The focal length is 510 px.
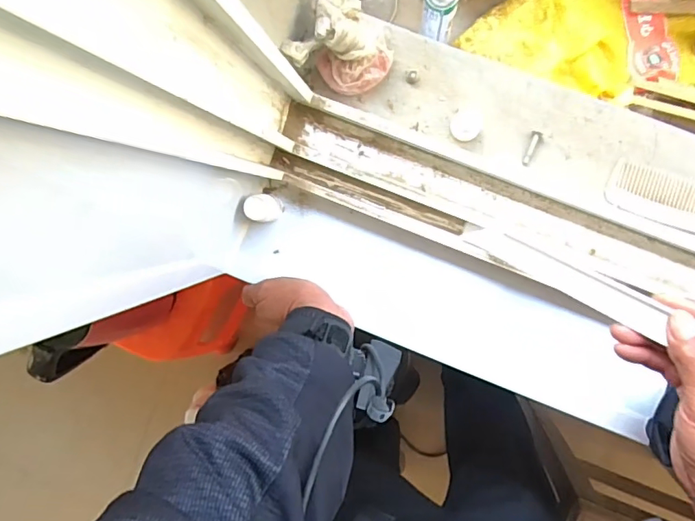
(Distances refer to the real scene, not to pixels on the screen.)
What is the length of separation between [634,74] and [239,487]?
1263mm

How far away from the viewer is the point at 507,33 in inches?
46.63

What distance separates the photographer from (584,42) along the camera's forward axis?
1150 millimetres

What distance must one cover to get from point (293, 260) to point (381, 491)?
34.7 cm

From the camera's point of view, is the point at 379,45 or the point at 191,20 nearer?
the point at 191,20

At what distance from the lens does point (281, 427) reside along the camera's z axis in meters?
0.318

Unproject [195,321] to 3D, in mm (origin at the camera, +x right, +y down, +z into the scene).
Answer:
(-306, 122, 1032)

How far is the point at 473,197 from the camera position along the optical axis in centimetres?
48.7

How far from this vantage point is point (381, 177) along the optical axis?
0.482 metres

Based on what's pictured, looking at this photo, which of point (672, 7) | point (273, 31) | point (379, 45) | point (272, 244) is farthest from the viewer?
point (672, 7)

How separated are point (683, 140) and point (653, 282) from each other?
0.461 feet

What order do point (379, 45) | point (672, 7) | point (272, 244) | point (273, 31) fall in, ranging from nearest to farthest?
point (273, 31), point (379, 45), point (272, 244), point (672, 7)

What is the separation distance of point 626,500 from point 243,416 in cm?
78.0

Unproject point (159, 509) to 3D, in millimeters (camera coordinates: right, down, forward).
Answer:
(-94, 125, 260)

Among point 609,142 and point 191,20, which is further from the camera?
point 609,142

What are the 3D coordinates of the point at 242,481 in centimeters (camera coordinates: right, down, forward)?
(-5.9, 12.5, 29.3)

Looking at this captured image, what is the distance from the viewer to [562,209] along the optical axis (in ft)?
1.605

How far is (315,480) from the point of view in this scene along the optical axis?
31.7 cm

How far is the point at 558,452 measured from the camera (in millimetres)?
948

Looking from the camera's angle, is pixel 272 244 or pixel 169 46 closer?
pixel 169 46

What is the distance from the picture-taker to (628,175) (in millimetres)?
483

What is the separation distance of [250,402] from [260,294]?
17.7 cm

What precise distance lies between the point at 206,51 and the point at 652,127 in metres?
0.421
